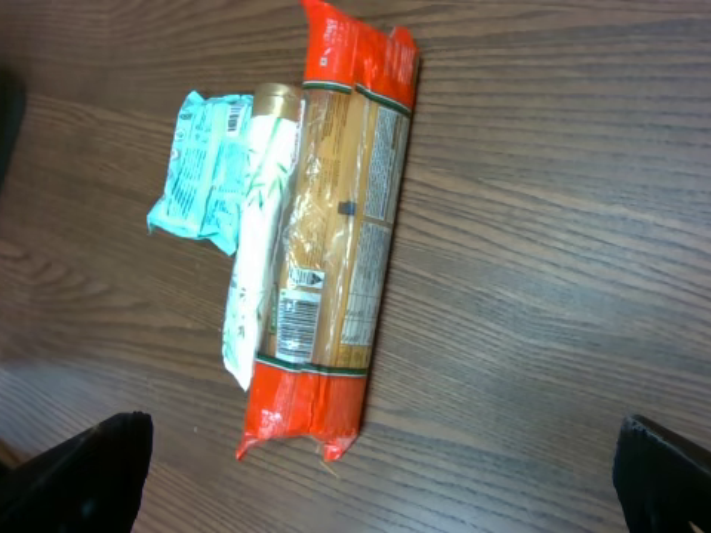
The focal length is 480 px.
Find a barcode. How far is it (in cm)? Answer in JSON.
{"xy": [299, 302], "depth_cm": 30.3}
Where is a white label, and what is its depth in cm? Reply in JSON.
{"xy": [375, 234], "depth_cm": 32.4}
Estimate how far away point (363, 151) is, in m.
0.32
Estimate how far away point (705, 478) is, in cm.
6.9
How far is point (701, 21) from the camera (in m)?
0.28
